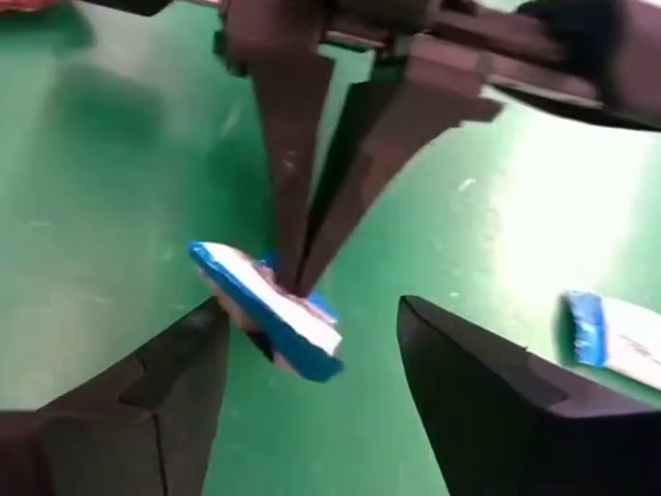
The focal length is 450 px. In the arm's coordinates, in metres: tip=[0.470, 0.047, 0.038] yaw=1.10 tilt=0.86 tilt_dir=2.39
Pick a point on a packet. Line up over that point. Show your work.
Packet: at (263, 309)
Where the gripper would land: (277, 357)
Offset right in the image ≈ -0.016 m
Offset up in the image ≈ 0.002 m
Image right, in the arm's axes = (cos(yaw), sin(yaw)) = (cos(1.10), sin(1.10)) = (0.454, 0.891)
Image up, in the arm's axes = (-sin(yaw), cos(yaw)) = (-0.891, 0.454)
Move = offset right · image right + offset up · image up = -0.016 · (0.454, 0.891) + 0.002 · (-0.891, 0.454) = (-0.009, -0.013) m
New position = tip + move = (0.470, 0.047) + (-0.009, -0.013) = (0.461, 0.034) m
Length of the move = √((-0.009)² + (-0.013)²) = 0.016 m
Lined up to begin with (within 0.02 m)? 0.016 < 0.02, so yes
